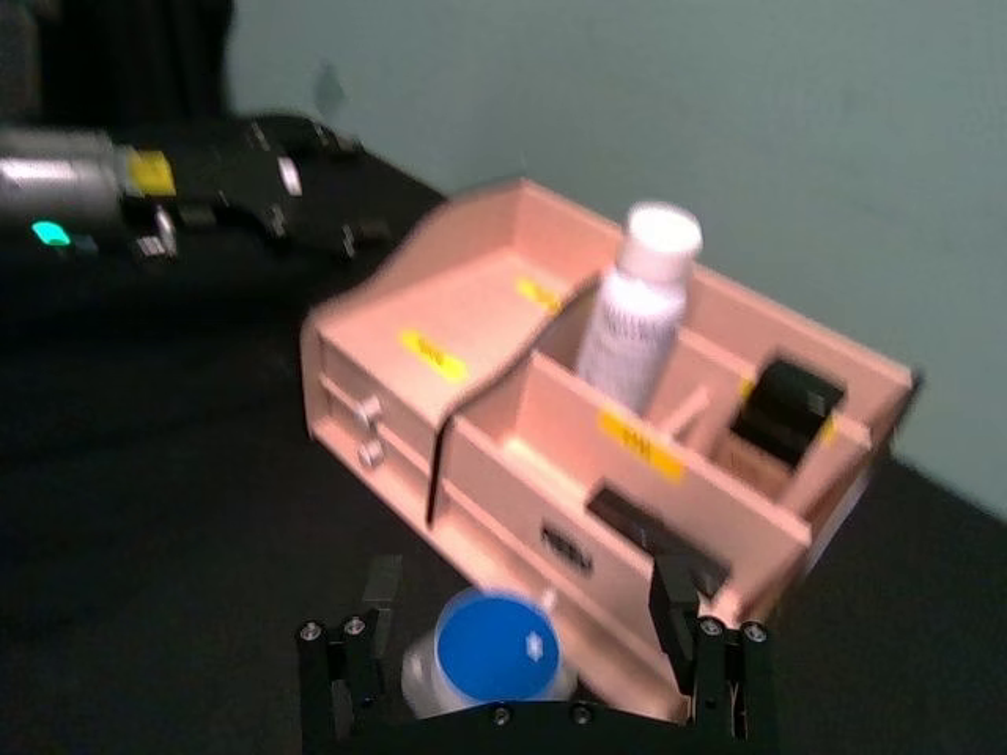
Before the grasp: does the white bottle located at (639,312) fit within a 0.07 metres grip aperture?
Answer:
Yes
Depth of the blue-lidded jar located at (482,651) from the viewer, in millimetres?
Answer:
~257 millimetres
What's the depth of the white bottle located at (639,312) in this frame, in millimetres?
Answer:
~290 millimetres
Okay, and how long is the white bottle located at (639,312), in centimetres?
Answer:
~9.8 centimetres
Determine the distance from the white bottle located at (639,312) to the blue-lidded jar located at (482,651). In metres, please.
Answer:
~0.165 metres
